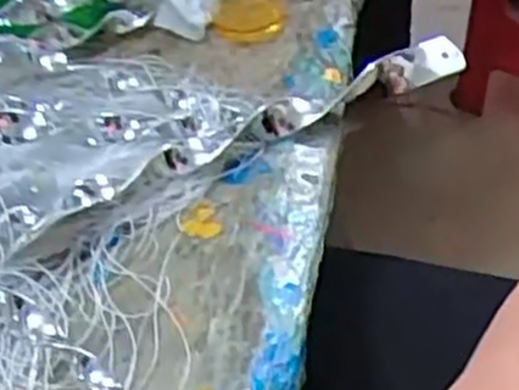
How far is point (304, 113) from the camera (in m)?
0.443
